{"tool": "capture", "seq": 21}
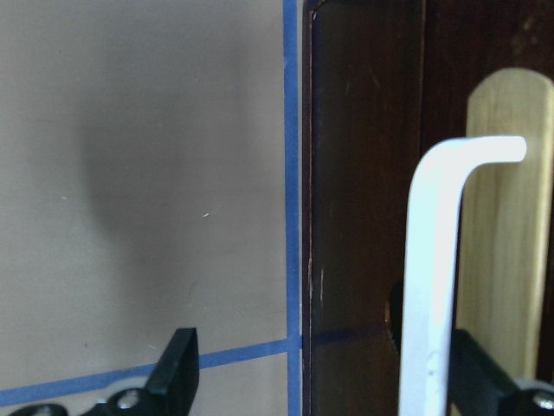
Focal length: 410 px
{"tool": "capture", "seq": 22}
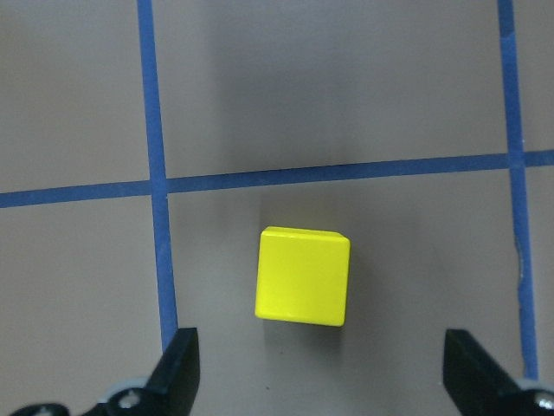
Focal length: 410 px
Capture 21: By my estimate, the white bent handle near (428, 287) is 119mm from the camera.
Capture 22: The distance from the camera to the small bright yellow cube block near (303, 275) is 226mm.
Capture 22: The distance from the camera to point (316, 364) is 280mm.
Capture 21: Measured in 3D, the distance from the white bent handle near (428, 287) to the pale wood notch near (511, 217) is 34mm.
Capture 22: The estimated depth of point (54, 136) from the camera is 279mm.
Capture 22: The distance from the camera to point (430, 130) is 269mm.
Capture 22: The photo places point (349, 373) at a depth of 280mm.
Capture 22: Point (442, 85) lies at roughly 268mm from the camera.
